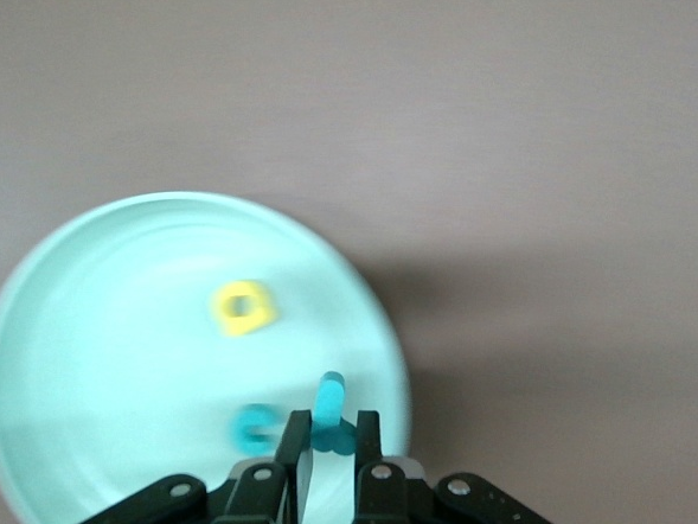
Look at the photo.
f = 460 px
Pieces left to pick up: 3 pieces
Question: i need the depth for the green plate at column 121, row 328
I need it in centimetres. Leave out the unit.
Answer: 22.8

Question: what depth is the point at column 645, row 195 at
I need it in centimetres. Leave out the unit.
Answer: 20.6

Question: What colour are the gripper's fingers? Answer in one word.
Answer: Black

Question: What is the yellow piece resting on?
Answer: A round plate

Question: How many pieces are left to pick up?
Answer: There are 3 pieces left to pick up.

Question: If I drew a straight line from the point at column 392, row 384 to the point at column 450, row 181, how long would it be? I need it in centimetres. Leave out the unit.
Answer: 9.7

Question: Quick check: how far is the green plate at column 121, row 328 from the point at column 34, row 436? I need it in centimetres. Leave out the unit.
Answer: 6.6

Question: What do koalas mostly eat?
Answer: Koalas mostly eat eucalyptus leaves.

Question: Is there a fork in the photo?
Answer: No, there is no fork in the photo.

